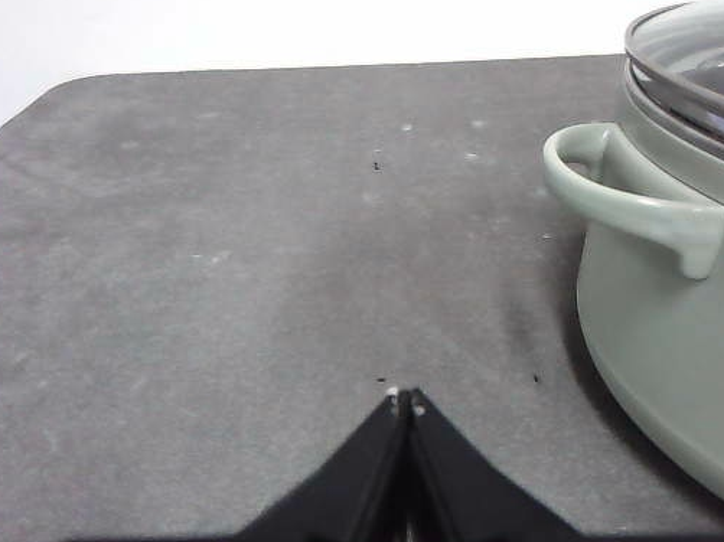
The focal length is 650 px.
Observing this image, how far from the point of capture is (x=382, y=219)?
1.440ft

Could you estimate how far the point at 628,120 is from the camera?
0.239 meters

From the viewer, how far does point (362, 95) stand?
652mm

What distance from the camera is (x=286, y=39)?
733 mm

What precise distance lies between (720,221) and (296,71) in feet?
1.968

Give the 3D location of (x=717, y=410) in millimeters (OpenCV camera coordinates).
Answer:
(119, 47, 213)

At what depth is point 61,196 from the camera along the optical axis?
49.4 cm

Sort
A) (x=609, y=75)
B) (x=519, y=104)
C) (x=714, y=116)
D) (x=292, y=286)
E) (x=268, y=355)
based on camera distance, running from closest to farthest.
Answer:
(x=714, y=116) → (x=268, y=355) → (x=292, y=286) → (x=519, y=104) → (x=609, y=75)

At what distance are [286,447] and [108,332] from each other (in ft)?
0.436

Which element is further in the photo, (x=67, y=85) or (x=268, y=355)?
(x=67, y=85)

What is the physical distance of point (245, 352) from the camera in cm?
33.4

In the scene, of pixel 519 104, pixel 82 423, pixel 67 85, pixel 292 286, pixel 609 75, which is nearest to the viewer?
pixel 82 423

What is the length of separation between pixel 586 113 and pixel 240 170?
12.02 inches

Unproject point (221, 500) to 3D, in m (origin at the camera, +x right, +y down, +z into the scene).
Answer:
(-0.055, 0.090, 0.260)

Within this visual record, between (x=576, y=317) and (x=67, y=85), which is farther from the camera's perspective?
(x=67, y=85)

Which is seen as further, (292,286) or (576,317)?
(292,286)

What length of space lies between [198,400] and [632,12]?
0.641 meters

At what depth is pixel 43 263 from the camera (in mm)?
418

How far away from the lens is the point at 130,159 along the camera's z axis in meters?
0.549

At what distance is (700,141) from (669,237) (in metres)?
0.032

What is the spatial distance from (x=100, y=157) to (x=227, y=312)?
0.854 feet

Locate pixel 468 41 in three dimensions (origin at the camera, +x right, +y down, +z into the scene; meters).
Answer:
(0.118, -0.256, 0.726)

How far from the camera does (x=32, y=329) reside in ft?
1.188
